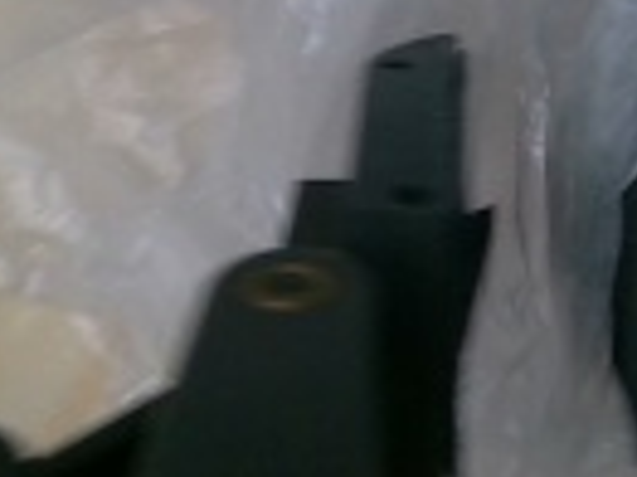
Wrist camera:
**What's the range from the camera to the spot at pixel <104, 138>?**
0.128 meters

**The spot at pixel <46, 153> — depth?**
0.131 meters

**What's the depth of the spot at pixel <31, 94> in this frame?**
0.132 meters

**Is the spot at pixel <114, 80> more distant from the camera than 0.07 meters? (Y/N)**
Y

